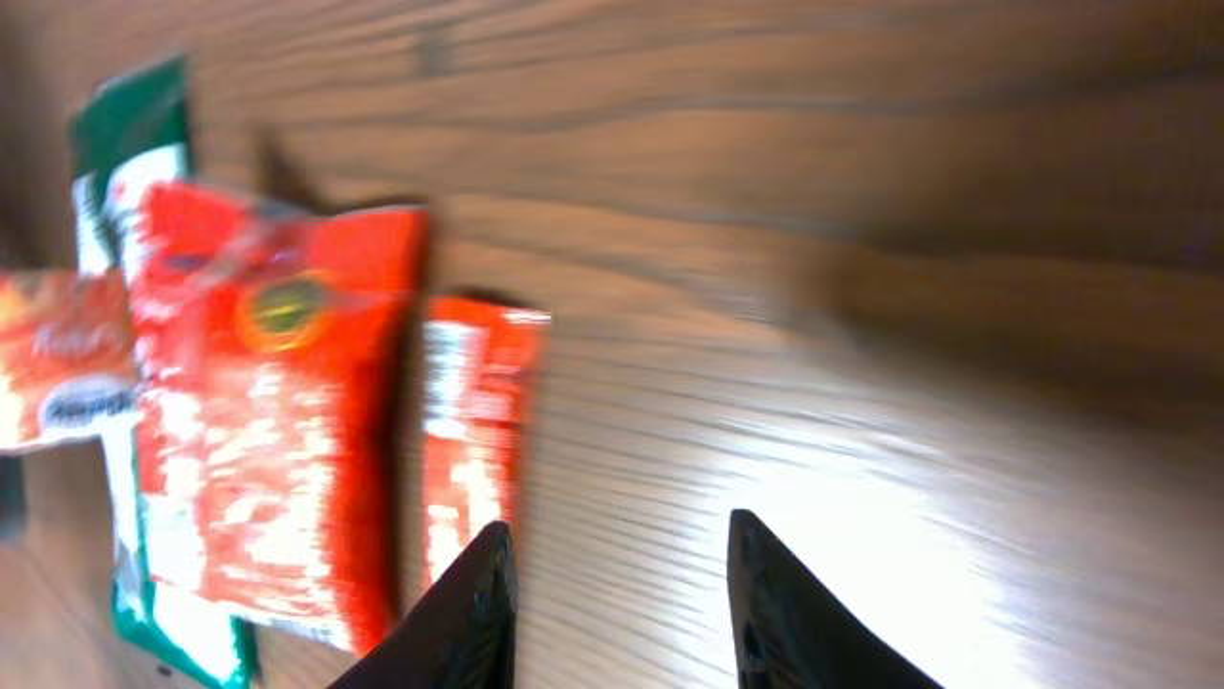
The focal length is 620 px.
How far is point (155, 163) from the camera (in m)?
0.274
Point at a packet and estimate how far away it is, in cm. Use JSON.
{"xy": [274, 288], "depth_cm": 18.9}
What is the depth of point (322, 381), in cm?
17.9
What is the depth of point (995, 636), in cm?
11.7
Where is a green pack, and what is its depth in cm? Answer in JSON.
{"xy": [129, 127], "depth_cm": 29.2}
